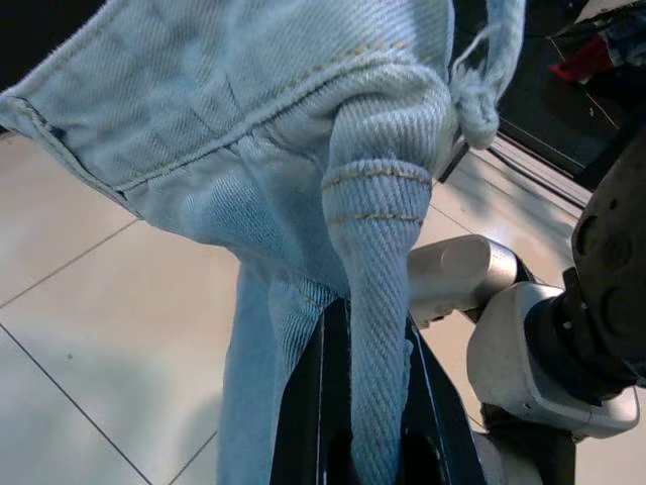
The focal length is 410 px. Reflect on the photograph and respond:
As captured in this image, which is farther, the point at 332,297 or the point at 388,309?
the point at 332,297

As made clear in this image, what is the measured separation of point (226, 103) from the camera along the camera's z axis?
9.4 cm

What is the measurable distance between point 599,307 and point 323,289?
8.29 inches

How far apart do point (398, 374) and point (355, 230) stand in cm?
2.4

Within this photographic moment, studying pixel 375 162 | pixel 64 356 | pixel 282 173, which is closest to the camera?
pixel 375 162

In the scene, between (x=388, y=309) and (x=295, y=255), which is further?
(x=295, y=255)

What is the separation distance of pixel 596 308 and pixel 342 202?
0.773 ft

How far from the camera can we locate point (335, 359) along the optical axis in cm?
7.1

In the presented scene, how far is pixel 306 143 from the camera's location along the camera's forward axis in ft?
0.276

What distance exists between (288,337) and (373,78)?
0.219 feet

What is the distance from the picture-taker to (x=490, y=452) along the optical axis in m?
0.304

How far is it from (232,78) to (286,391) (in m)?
0.067

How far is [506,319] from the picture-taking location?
329 millimetres

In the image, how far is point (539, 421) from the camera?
0.298 metres

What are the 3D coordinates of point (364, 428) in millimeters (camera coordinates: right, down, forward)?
(6, 28, 63)

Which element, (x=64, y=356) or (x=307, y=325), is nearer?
(x=307, y=325)

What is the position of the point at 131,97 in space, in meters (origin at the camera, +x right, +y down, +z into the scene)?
(-0.052, -0.039, 0.110)

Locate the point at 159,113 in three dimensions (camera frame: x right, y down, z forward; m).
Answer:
(-0.044, -0.034, 0.109)

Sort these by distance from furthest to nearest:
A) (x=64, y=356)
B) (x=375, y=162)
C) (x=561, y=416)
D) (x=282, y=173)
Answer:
(x=64, y=356)
(x=561, y=416)
(x=282, y=173)
(x=375, y=162)

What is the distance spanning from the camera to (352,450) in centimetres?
6.2

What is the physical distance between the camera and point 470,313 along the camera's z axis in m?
0.436

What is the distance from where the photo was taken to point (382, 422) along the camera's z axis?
0.205ft

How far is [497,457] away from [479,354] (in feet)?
0.266
